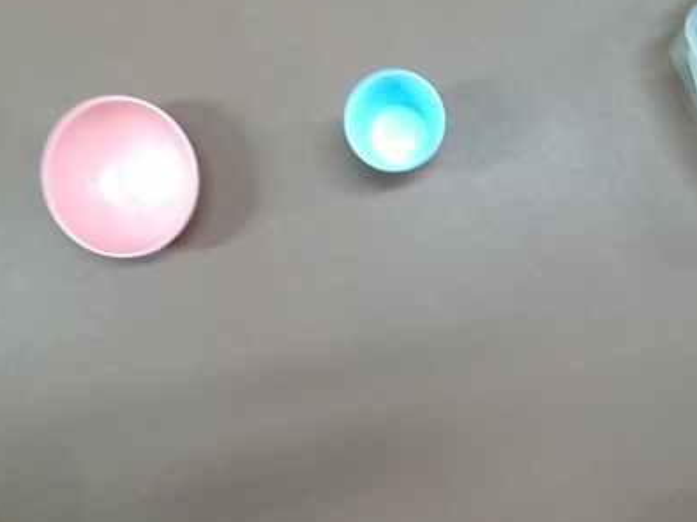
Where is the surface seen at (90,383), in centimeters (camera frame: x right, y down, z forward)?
(-24.6, 11.8, 65.9)

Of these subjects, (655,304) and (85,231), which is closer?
(655,304)

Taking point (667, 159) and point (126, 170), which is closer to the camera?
point (667, 159)

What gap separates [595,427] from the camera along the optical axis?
0.594 metres

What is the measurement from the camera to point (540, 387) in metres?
0.600

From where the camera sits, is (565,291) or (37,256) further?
(37,256)

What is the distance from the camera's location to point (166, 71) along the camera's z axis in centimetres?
63.8

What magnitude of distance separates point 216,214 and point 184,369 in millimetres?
148

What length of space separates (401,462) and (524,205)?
0.260 m

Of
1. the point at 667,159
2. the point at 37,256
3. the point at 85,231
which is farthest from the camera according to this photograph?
the point at 37,256

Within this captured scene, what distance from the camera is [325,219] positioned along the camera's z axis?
0.622 m

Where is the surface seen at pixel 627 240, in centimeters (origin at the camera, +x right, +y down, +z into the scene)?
(24.4, -1.8, 58.6)

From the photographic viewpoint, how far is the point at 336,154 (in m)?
0.619

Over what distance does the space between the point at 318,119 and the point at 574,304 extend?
280 mm

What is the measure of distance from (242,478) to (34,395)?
0.715 ft

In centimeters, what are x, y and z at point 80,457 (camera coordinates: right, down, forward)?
(-26.0, 19.2, 66.4)

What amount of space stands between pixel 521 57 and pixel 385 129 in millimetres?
132

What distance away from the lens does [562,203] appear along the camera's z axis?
0.593m

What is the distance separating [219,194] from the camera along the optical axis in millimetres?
635

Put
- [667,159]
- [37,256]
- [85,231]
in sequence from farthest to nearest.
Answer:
1. [37,256]
2. [85,231]
3. [667,159]

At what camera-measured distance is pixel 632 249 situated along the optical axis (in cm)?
58.5

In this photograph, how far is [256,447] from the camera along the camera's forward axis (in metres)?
0.639

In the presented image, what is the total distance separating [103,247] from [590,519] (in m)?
0.505
